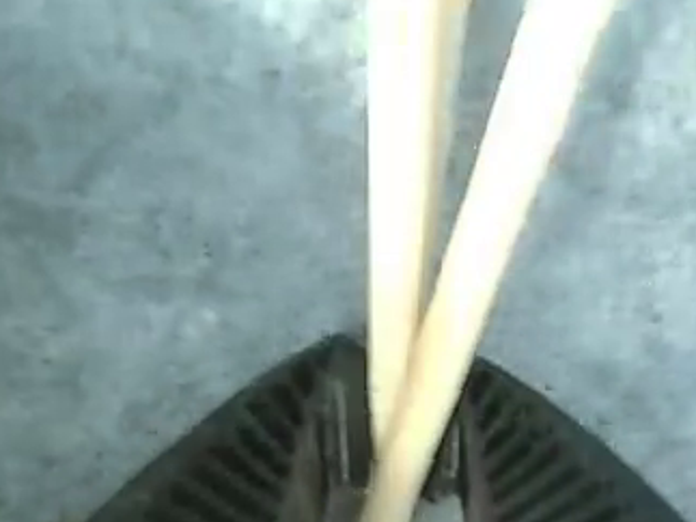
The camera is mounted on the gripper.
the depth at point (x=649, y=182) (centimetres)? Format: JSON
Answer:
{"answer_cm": 11.5}
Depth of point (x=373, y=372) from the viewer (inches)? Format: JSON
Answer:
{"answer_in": 4.8}
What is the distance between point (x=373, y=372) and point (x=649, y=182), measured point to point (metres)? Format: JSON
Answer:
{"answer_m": 0.041}
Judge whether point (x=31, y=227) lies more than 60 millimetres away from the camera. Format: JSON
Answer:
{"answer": true}
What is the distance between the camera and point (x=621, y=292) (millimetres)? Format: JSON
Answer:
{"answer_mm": 124}
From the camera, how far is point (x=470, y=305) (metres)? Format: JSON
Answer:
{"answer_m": 0.113}
